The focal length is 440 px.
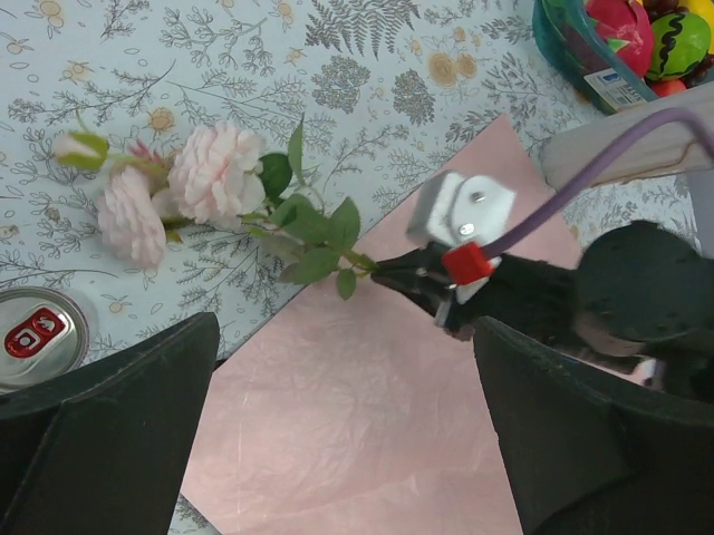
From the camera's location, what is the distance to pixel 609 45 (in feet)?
1.75

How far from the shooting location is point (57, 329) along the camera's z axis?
0.21m

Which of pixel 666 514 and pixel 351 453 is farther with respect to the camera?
pixel 351 453

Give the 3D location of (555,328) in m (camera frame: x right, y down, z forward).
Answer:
(0.128, 0.035, 0.269)

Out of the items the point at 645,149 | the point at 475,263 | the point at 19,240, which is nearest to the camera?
the point at 475,263

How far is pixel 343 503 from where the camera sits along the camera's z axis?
418 millimetres

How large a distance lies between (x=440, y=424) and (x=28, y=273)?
406 millimetres

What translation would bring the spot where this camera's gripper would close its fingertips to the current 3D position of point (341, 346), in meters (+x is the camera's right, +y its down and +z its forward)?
(-0.005, 0.054, 0.276)

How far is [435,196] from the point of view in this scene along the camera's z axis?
0.23 meters

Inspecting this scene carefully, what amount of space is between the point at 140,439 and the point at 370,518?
402 mm

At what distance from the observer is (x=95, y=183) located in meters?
0.34

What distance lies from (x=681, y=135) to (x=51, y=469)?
1.802ft

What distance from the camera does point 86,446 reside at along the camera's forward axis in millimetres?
76

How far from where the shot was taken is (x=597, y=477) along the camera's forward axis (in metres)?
0.08

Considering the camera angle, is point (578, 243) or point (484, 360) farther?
point (578, 243)

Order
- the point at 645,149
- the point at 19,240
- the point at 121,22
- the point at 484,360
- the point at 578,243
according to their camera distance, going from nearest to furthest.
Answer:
1. the point at 484,360
2. the point at 19,240
3. the point at 121,22
4. the point at 645,149
5. the point at 578,243

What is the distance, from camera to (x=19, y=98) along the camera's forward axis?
0.32 metres

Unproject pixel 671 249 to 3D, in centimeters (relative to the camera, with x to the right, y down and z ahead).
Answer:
(14.9, -1.0, 19.9)

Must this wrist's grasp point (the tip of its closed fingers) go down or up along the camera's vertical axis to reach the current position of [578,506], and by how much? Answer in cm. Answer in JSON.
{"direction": "down", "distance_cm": 2.7}

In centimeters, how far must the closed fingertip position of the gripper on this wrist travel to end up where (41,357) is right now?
15.7

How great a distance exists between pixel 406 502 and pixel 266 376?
209 millimetres

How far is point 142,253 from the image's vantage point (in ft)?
1.09

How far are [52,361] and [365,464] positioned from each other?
1.014 ft

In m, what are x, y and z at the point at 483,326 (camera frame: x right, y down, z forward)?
(0.044, 0.018, 0.141)

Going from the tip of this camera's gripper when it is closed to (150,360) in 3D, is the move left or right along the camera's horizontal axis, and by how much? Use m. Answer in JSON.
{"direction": "left", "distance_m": 0.045}

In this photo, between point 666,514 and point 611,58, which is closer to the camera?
point 666,514
